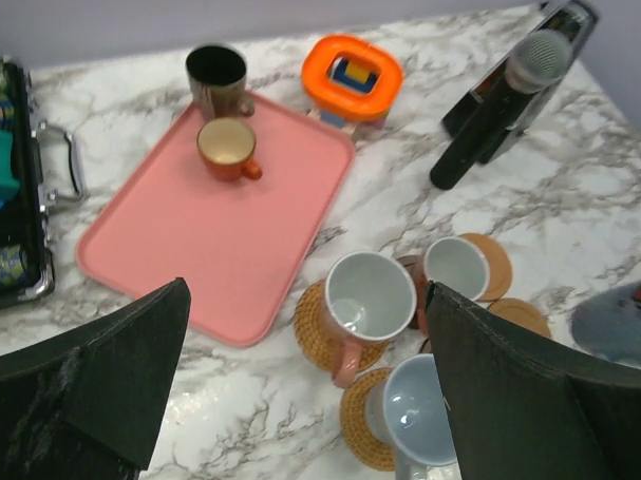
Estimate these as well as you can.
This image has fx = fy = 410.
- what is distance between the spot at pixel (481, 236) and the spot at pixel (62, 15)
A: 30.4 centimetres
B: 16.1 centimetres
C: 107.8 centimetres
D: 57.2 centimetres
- D
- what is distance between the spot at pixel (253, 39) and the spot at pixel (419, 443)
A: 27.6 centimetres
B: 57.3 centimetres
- B
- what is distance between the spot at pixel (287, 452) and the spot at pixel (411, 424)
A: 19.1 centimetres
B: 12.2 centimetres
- B
